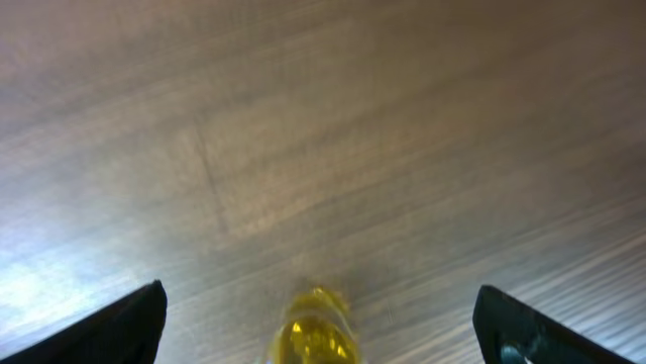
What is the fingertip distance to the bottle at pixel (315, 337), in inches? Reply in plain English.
5.9 inches.
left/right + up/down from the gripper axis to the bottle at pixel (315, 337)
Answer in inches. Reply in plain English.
It's 0.1 inches left and 4.7 inches down in the gripper's frame.
